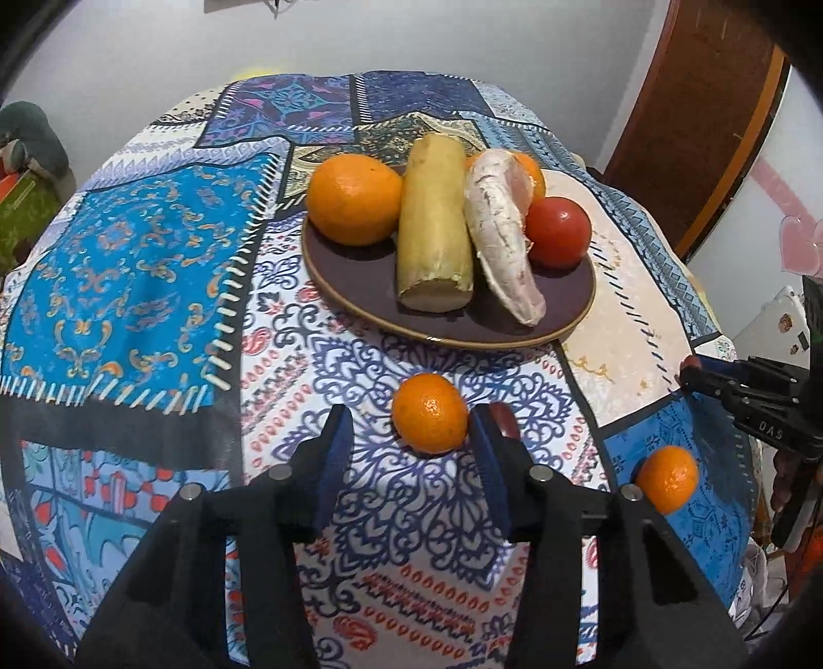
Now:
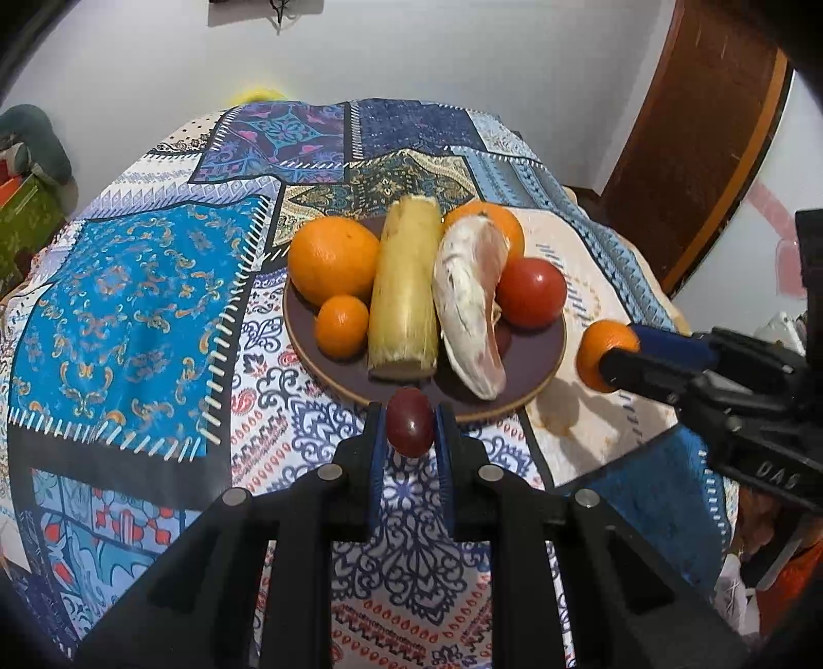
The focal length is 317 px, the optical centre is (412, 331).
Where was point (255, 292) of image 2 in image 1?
[268, 236]
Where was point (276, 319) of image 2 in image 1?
[293, 258]
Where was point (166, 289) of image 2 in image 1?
[172, 240]
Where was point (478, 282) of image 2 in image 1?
[513, 202]
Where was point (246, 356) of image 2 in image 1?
[260, 295]
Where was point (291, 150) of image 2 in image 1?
[299, 116]
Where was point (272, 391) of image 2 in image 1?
[290, 329]
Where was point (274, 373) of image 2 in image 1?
[292, 310]
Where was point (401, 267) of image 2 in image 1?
[431, 193]
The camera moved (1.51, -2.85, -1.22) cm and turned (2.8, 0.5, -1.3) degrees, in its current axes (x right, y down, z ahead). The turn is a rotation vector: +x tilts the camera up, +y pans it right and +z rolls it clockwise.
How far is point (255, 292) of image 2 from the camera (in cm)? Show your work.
Same point in image 1: (268, 236)
Lens distortion: too large to triangulate
Depth by eye ≈ 20.3 cm
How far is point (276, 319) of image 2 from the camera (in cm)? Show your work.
Same point in image 1: (293, 258)
Lens distortion: too large to triangulate
Depth by eye ≈ 18.7 cm
